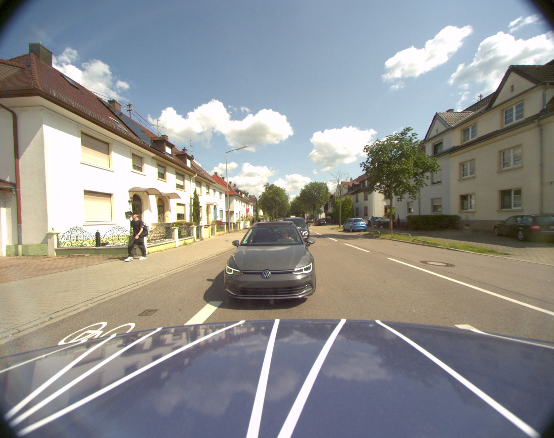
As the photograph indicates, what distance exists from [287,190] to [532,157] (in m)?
34.3

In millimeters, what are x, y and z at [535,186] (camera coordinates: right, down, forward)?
(16754, -2088, 12707)

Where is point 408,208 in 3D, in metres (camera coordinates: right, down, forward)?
(17.24, -1.31, 25.78)

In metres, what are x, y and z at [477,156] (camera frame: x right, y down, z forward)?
(16.80, -5.18, 16.46)

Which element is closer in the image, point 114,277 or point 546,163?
point 114,277

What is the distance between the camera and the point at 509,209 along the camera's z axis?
47.1ft

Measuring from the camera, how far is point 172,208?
16983 mm

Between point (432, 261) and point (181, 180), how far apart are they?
19.9 meters

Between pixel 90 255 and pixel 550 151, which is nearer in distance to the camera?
pixel 90 255

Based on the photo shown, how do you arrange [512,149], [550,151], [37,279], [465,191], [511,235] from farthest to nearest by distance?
[465,191], [512,149], [550,151], [511,235], [37,279]

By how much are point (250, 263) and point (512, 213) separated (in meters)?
20.2

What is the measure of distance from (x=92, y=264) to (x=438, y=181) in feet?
92.3

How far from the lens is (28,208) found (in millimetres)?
7937

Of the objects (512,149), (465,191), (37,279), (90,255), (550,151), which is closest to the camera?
(37,279)

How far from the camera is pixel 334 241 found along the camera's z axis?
13334 millimetres

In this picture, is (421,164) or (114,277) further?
(421,164)

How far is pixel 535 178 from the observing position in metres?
12.7

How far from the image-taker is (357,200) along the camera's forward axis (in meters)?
43.0

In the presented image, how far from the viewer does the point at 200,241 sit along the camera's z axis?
43.1 ft

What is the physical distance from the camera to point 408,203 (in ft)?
84.5

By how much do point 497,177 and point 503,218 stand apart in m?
3.10

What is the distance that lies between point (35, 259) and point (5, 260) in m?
1.17

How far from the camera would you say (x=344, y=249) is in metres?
9.96
